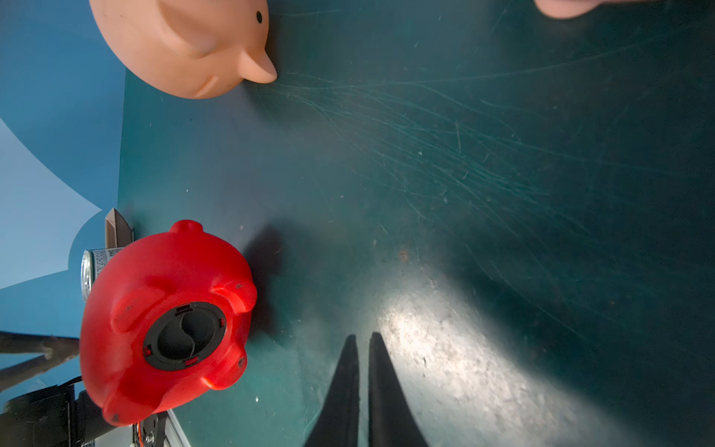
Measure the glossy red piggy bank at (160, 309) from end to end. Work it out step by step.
Actual size: about 10.5 cm
Edge pixels: (134, 242), (194, 397)
Apparent size = sqrt((194 - 134)^2 + (397 - 242)^2) = 166 px
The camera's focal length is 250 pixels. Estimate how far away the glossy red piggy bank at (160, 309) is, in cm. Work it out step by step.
Depth = focal length * actual size / apparent size = 250 * 10.5 / 166 = 15.8 cm
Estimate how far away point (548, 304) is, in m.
0.10
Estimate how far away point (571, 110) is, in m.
0.10
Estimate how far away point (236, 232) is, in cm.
24.0
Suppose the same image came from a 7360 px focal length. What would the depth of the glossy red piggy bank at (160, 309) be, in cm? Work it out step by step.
Depth = focal length * actual size / apparent size = 7360 * 10.5 / 166 = 465.5 cm
